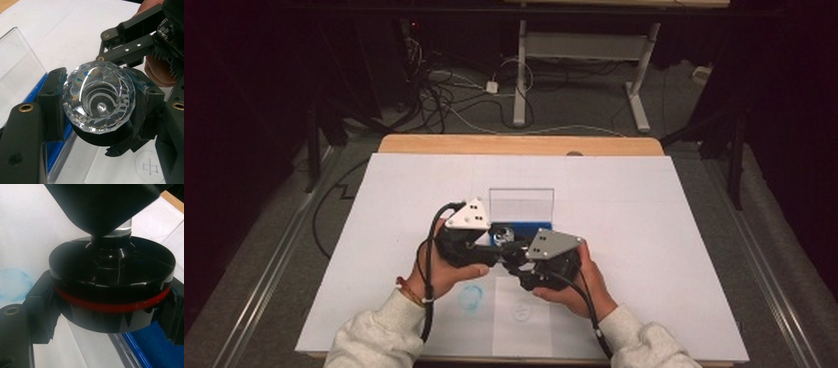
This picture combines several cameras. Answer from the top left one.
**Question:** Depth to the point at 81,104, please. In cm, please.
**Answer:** 9.3 centimeters, roughly.

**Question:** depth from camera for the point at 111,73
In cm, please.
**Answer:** The camera is 9.7 centimeters from the point at 111,73.

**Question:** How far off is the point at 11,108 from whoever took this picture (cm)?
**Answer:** About 24.6 centimeters from the camera.

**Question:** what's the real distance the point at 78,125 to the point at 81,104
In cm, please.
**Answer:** Looks like 1.2 centimeters.

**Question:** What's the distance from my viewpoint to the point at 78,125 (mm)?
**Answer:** Its depth is about 89 millimeters.

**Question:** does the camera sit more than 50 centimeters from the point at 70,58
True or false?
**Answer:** False

